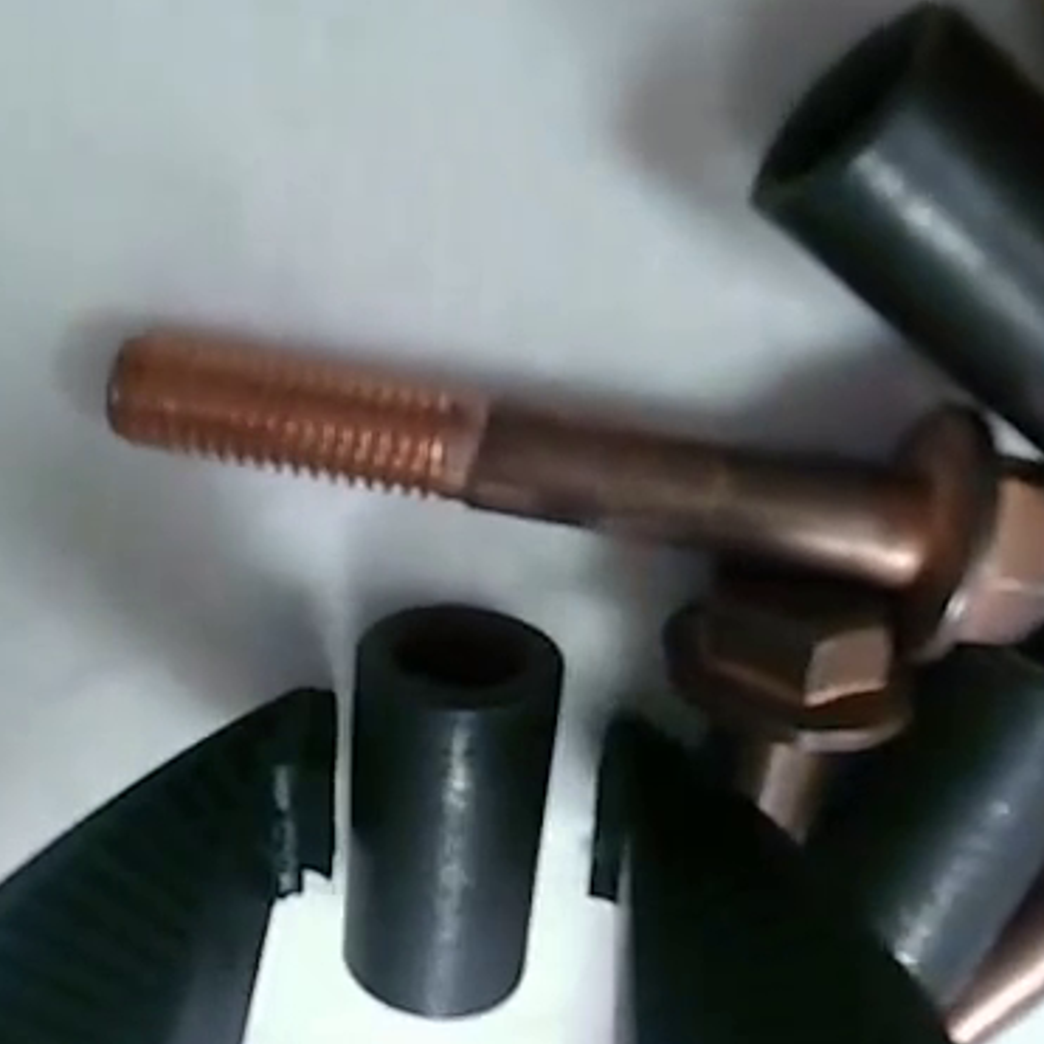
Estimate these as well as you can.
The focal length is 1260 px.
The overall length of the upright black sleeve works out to 0.04 m.
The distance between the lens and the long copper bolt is 0.09 m.
